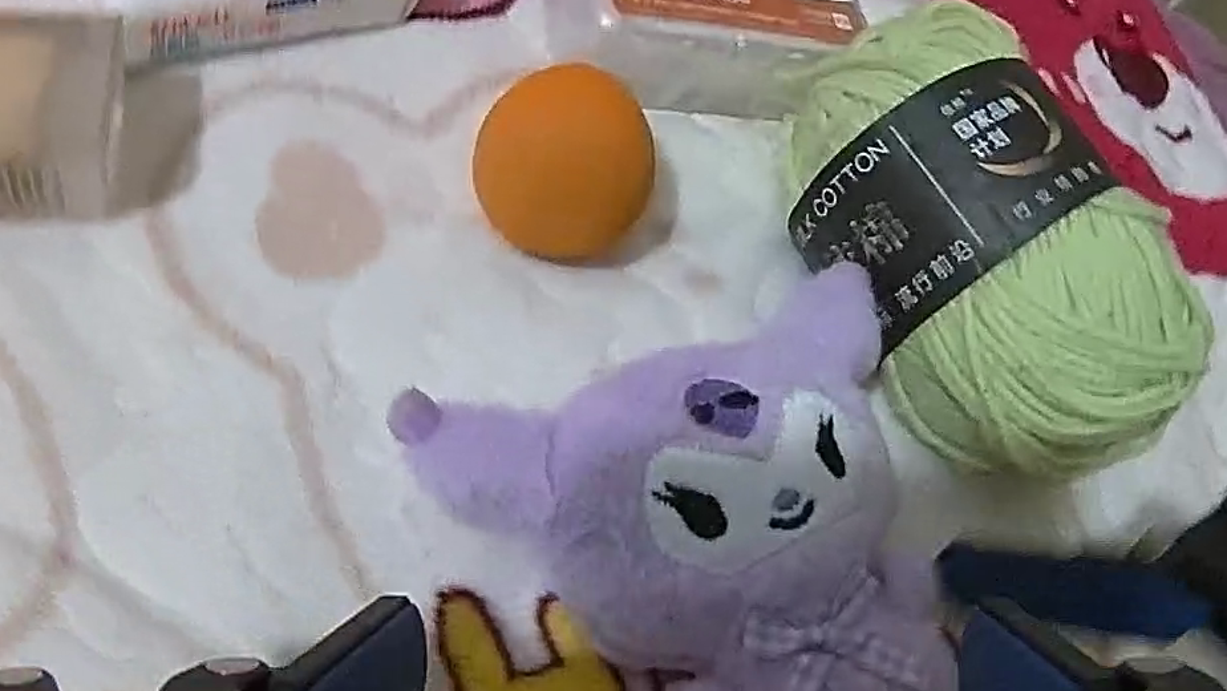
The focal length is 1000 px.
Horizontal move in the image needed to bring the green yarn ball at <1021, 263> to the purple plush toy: left.
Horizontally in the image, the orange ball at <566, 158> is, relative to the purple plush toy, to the left.
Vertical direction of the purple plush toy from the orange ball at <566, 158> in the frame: down
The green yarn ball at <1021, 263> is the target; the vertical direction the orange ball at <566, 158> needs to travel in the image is down.
